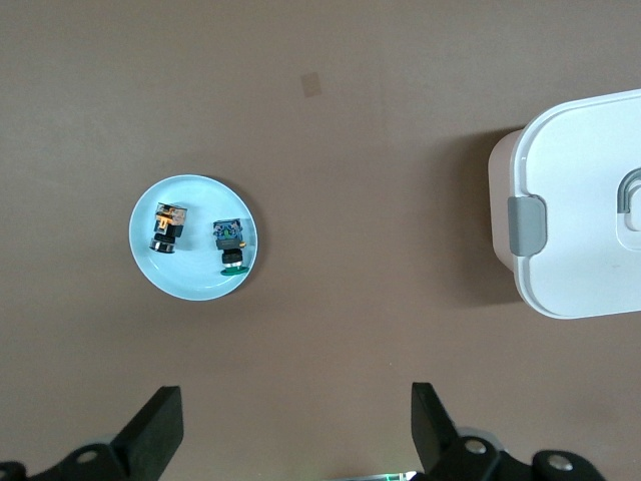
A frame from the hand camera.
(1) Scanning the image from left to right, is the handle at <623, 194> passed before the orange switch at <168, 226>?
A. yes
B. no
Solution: B. no
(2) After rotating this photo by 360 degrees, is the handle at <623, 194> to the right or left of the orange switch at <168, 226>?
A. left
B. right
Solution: B. right
